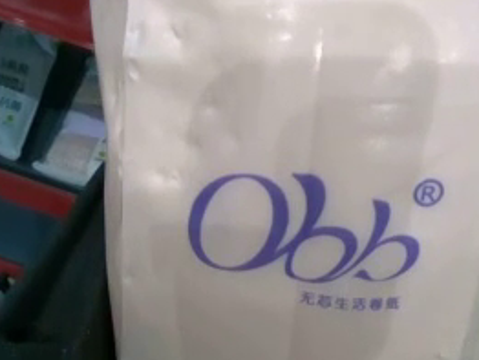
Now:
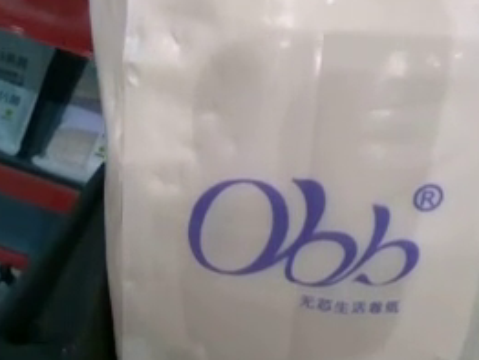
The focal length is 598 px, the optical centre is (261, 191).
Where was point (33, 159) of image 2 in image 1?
[34, 165]
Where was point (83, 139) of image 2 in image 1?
[83, 145]
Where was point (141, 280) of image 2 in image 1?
moved
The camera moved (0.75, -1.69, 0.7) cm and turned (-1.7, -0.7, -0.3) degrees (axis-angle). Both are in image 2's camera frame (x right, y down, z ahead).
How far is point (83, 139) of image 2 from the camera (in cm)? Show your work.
Match in image 1: (83, 145)
Lens distortion: small
Without the rotation = (83, 145) rotated by (1.7, 0.7, 0.3) degrees = (91, 126)
Shift in y = 126 - 139 = -13 px
Pixels from centre = 126 - 191 = -65 px
Depth = (focal length · move down - pixels from centre · move ahead) / shift = (598 · (-1.69) - (-65) · 0.7) / (-13) = (-1010.62 - (-45.5)) / (-13) = -965.12 / (-13) = 74.2 cm
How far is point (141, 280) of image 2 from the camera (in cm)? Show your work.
Match in image 1: it moved, so can't triangulate
Depth by eye ≈ 8.2 cm
